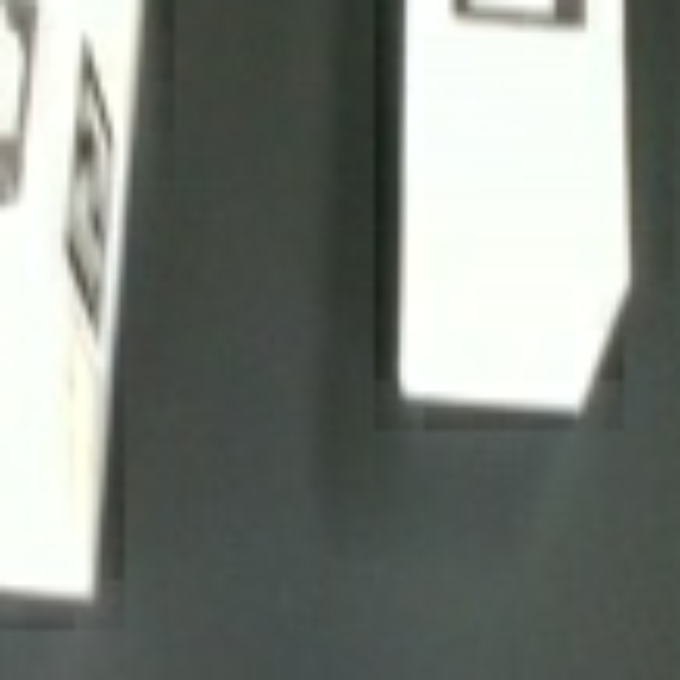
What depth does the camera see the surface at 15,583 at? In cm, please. 15.5 centimetres
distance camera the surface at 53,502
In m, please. 0.137 metres
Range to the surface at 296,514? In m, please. 0.157 metres
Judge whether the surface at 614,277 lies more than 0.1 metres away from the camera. yep
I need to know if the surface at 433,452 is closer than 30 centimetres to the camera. yep
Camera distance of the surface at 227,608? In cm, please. 15.4 centimetres
